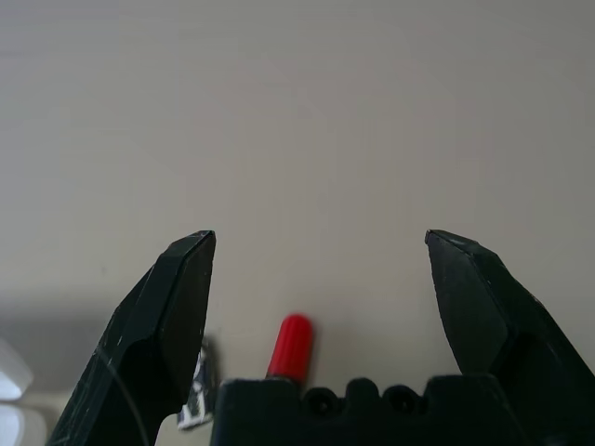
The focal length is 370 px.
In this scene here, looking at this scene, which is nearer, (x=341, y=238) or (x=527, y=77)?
(x=341, y=238)

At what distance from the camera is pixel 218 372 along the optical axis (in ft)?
0.634

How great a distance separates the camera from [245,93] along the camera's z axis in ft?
1.180

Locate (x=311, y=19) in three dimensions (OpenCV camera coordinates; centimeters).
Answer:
(2.5, -24.9, 44.4)

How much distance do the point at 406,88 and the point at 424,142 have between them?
74mm

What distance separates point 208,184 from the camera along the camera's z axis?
28.4cm

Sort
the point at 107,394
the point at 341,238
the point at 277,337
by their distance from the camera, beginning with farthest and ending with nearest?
the point at 341,238
the point at 277,337
the point at 107,394

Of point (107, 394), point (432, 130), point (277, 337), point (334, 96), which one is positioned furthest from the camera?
point (334, 96)

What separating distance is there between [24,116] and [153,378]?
443 millimetres

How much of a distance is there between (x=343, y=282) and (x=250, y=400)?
15.7 centimetres

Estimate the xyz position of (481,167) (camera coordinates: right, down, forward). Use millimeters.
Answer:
(130, -38, 250)

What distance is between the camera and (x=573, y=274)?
0.633ft

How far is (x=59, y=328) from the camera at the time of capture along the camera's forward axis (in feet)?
0.740

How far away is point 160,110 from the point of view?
364 millimetres

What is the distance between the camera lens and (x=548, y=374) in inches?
2.82

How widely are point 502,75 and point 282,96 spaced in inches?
7.59

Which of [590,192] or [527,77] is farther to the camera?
[527,77]

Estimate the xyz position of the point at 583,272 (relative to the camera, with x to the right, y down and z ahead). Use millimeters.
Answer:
(155, 26, 193)

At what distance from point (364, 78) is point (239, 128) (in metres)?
0.127

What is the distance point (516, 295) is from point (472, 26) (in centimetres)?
38.5

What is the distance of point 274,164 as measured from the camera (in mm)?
286

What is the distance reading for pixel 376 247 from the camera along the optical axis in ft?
0.734

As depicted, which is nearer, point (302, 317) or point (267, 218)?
point (302, 317)
